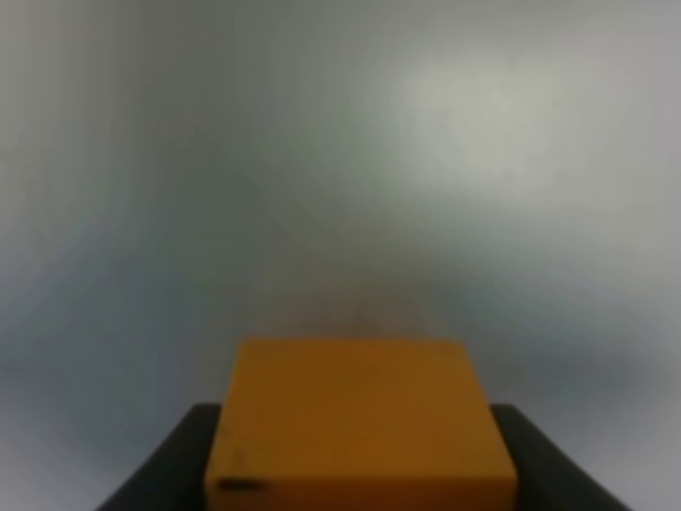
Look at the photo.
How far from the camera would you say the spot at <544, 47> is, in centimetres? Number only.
15.0
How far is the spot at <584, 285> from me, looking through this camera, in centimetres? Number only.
16.7
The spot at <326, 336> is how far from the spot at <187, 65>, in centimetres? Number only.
6.9
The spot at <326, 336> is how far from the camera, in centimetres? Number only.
17.1
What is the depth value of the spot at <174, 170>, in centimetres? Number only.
15.8
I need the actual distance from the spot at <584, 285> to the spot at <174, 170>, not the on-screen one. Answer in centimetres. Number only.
9.7
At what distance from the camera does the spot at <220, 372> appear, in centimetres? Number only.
17.4
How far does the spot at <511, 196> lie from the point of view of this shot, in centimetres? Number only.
16.0
